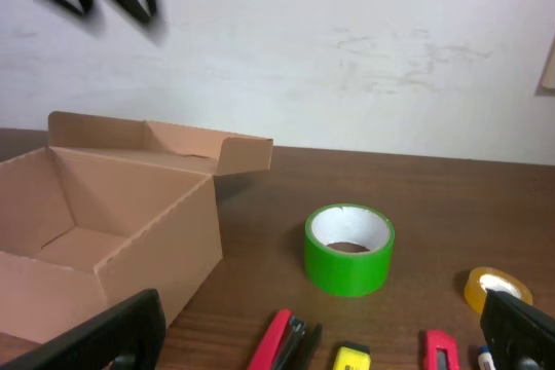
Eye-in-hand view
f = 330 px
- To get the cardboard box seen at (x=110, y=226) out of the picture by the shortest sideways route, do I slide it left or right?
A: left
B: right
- A: left
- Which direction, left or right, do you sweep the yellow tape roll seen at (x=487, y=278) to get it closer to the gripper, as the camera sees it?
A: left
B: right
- A: left
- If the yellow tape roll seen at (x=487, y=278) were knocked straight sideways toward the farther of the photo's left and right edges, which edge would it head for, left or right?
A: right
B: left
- B: left
